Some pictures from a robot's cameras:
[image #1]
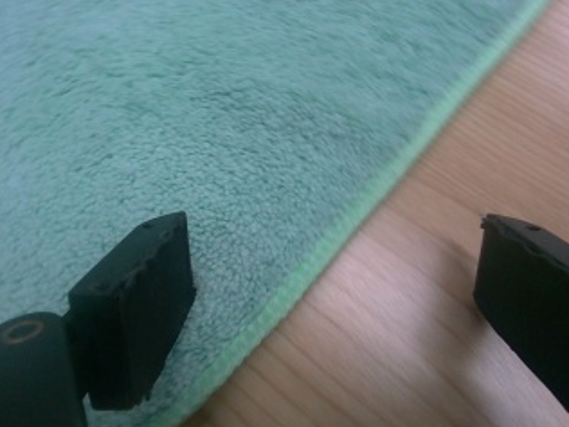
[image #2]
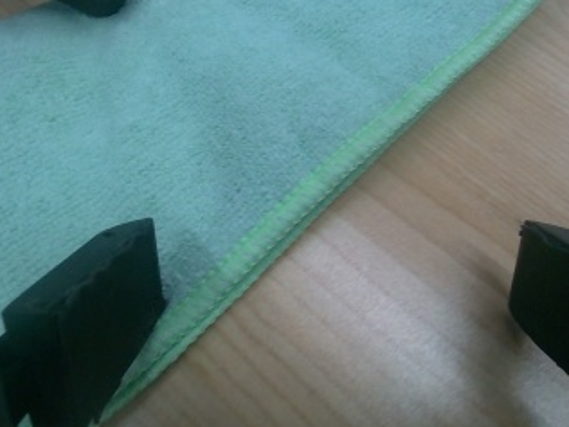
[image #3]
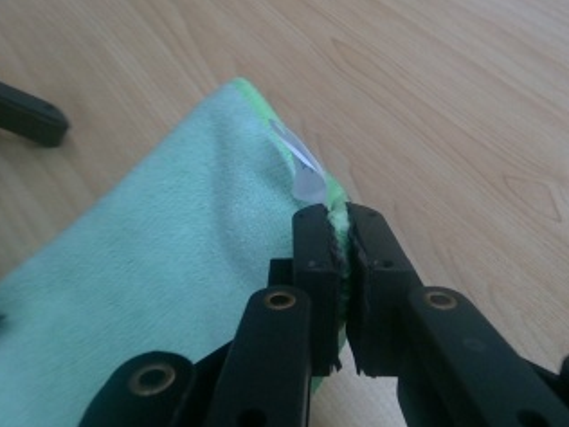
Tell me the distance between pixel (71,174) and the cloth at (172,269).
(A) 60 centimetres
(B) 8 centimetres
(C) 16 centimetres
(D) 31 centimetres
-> (B)
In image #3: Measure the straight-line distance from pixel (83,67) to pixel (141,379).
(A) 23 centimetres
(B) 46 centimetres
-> (A)
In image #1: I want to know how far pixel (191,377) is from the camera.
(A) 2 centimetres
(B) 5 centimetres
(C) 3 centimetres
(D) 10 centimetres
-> (D)
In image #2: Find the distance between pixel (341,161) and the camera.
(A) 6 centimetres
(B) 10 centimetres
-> (B)
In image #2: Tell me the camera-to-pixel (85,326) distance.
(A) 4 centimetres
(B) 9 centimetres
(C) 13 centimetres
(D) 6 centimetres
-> (D)
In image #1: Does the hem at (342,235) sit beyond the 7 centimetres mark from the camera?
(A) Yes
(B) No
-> (A)
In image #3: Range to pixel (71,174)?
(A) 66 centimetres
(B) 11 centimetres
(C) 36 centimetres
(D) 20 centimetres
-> (D)
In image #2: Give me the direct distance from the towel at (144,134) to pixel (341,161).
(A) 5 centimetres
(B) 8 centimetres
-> (A)
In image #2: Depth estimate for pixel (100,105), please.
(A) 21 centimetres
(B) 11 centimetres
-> (B)
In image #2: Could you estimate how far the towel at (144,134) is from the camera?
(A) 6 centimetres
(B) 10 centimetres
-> (B)
